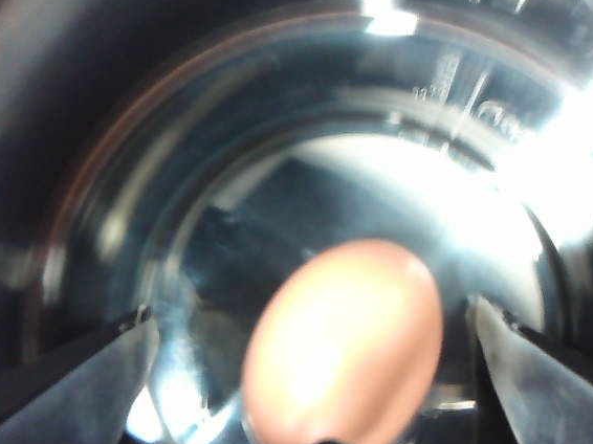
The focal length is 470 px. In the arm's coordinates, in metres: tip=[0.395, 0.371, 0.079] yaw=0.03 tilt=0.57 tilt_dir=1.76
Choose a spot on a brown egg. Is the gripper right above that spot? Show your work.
Brown egg: pixel (342, 356)
Spot straight below the gripper: (321, 320)
Error right in the image ≈ 0.008 m
Error up in the image ≈ -0.007 m
Image right, in the arm's axes = (cos(yaw), sin(yaw)) = (cos(0.03), sin(0.03)) = (1.000, 0.030)
Image up, in the arm's axes = (-sin(yaw), cos(yaw)) = (-0.030, 1.000)
Move = error right × image right + error up × image up = 0.008 × (1.000, 0.030) + (-0.007) × (-0.030, 1.000) = (0.008, -0.007) m
Goal = tip + move = (0.395, 0.371) + (0.008, -0.007) = (0.403, 0.364) m
Distance to move = √(0.008² + (-0.007)²) = 0.011 m
Lined up (within 0.02 m)? 0.011 < 0.02, so yes
